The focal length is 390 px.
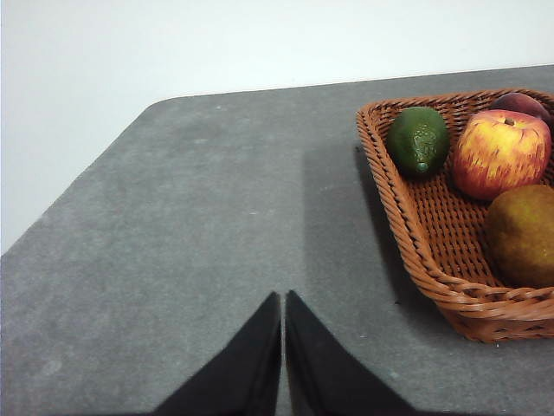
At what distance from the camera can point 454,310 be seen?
191 millimetres

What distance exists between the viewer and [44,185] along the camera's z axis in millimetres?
812

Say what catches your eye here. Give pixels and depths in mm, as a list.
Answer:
- green avocado (418, 142): 347 mm
- dull-brown fruit (522, 235): 241 mm

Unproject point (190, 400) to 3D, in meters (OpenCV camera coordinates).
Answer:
(-0.016, 0.034, 0.070)

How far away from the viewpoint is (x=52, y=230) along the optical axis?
0.380m

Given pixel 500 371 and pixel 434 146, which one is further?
pixel 434 146

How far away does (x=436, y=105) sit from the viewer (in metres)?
0.410

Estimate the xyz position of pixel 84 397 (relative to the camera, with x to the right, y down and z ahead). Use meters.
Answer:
(-0.116, 0.110, 0.229)

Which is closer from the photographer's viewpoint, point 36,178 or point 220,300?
point 220,300

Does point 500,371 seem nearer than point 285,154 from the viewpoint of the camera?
Yes

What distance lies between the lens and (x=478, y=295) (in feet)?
0.623

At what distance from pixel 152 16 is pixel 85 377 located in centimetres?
58.9

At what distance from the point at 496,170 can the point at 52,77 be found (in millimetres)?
725

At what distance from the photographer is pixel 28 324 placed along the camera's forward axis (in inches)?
11.08

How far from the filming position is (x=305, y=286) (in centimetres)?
28.7

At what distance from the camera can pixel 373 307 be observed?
10.45 inches

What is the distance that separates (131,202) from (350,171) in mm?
235

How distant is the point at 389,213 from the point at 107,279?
0.223 meters
